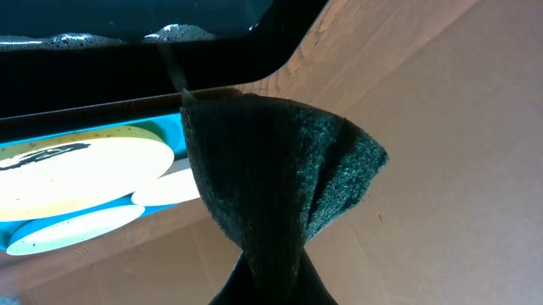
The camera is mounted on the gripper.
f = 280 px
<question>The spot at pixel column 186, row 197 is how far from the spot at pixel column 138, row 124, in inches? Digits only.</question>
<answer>11.7</answer>
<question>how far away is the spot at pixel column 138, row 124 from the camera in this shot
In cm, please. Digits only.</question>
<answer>26.4</answer>
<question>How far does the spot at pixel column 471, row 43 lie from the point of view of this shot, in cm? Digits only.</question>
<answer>38.3</answer>
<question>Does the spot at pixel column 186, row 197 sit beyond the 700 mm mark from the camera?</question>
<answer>No</answer>
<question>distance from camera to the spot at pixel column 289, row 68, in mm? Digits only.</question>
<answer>302</answer>
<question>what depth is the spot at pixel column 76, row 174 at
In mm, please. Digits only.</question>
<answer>283</answer>
